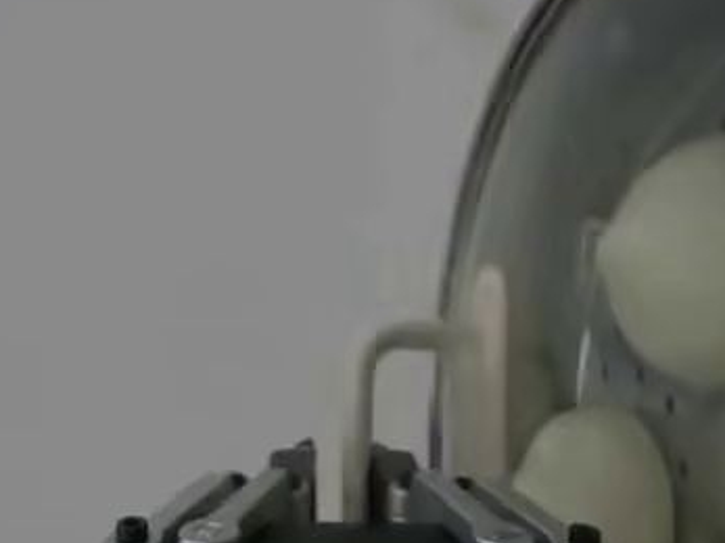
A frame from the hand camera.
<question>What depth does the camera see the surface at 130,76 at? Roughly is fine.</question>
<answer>Maybe 50 centimetres.</answer>
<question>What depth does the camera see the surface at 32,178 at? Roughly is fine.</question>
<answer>Maybe 48 centimetres.</answer>
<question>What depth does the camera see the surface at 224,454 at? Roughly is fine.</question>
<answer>Maybe 49 centimetres.</answer>
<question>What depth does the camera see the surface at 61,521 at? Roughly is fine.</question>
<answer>Maybe 46 centimetres.</answer>
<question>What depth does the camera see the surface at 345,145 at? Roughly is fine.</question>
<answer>Maybe 52 centimetres.</answer>
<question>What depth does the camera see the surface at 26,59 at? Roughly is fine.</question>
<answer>Maybe 49 centimetres.</answer>
